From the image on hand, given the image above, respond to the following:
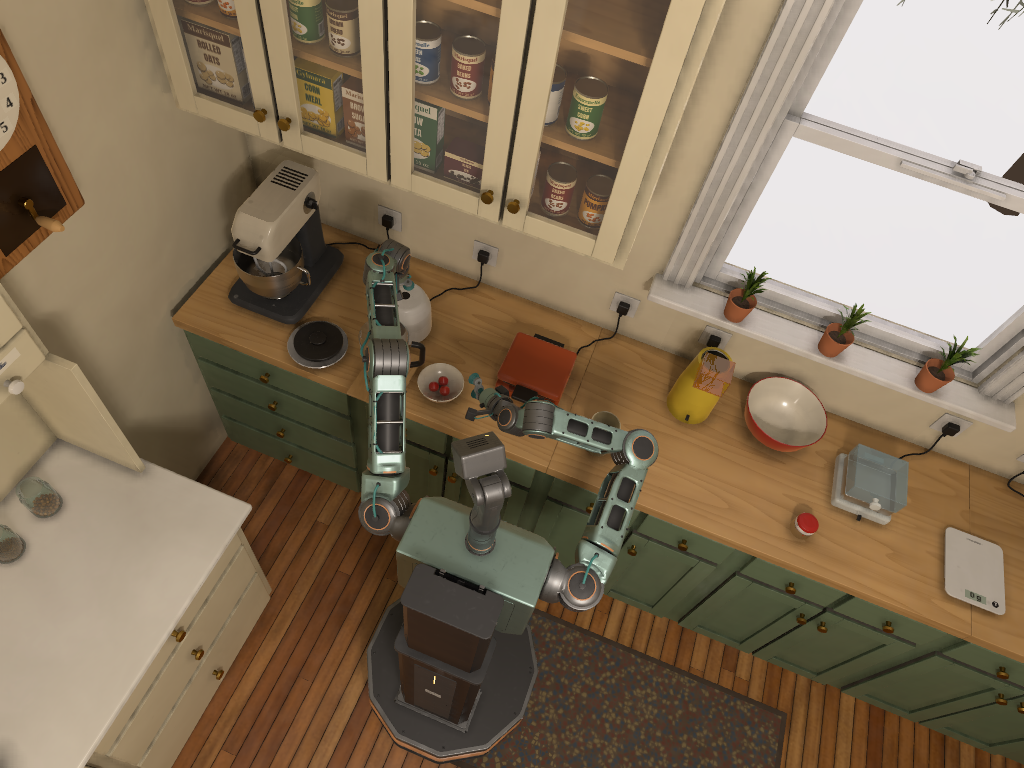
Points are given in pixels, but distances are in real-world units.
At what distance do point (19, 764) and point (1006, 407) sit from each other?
8.501 ft

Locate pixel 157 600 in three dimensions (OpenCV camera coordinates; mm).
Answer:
(-869, 531, 1729)

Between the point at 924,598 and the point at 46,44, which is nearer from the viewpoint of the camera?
the point at 46,44

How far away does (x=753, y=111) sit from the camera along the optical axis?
5.245 feet

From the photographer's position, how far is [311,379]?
2.148 meters

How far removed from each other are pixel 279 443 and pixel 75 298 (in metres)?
0.960

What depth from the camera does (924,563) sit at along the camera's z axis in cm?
202.9

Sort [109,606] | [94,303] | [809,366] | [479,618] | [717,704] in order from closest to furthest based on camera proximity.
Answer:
[479,618]
[109,606]
[94,303]
[809,366]
[717,704]

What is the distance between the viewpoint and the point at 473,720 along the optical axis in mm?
2220

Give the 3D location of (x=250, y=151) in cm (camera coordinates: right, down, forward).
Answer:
(-86.0, -76.5, 232.2)

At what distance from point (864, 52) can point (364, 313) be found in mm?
6354

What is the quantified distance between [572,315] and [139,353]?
137.0 cm

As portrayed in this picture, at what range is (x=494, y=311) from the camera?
2345 mm

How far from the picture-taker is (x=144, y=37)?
172.5cm

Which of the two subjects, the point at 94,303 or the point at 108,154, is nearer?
the point at 108,154

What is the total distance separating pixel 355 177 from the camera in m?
2.241

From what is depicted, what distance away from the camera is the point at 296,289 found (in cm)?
224.5

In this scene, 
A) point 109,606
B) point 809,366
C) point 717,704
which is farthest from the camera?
point 717,704

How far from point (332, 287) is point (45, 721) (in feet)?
4.516

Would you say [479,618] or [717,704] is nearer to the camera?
[479,618]

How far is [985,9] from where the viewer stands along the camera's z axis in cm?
735.2

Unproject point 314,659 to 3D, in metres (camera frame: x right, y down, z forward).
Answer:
(-0.700, 0.976, 2.500)

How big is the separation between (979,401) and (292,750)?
7.783 feet
